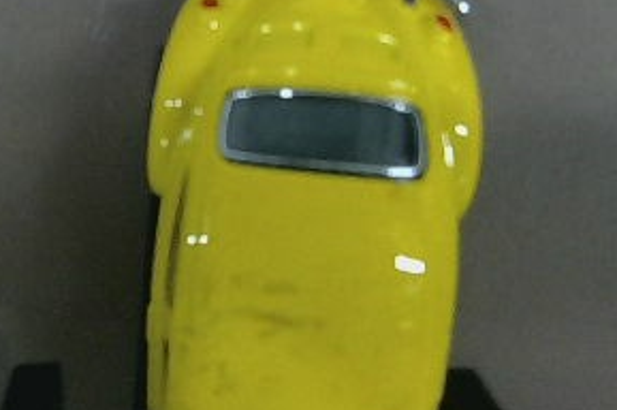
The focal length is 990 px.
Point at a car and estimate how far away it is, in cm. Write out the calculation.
Location: (314, 142)
Edge pixels: (154, 253), (456, 282)
Span in pixels = √((456 - 154)² + (282 - 253)²) = 303 px
Real span ≈ 4.2 cm
Depth = focal length · real span / span in pixels = 990 · 4.2 / 303 = 13.7 cm
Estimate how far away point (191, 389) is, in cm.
13.5
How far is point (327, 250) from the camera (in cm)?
13.4
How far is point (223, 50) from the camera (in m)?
0.139
